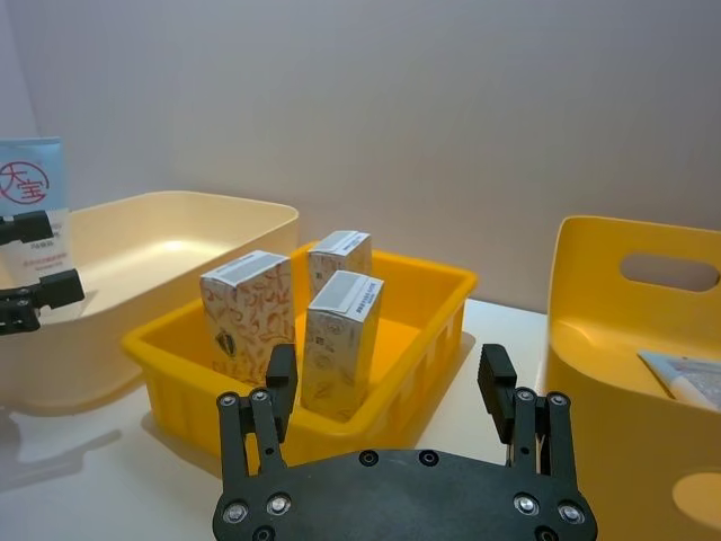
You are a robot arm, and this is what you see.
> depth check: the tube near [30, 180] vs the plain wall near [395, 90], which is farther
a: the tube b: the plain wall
b: the plain wall
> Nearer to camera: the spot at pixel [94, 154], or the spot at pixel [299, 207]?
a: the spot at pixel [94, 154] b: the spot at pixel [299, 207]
b: the spot at pixel [299, 207]
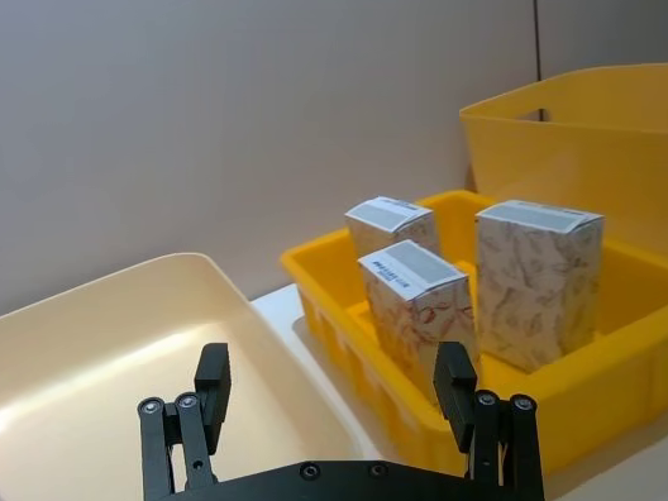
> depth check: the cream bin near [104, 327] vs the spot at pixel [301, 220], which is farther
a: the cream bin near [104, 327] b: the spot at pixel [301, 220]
b: the spot at pixel [301, 220]
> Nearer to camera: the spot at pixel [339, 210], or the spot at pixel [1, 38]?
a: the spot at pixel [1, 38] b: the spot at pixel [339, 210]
a: the spot at pixel [1, 38]
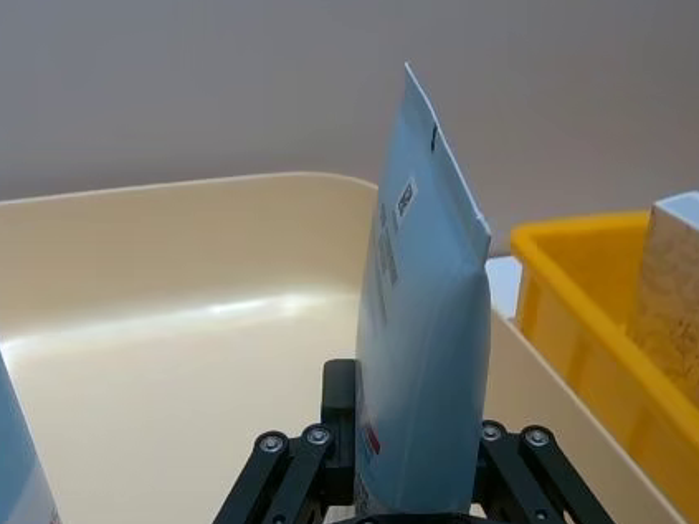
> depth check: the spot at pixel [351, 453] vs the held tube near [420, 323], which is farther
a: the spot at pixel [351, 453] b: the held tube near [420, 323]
a: the spot at pixel [351, 453]
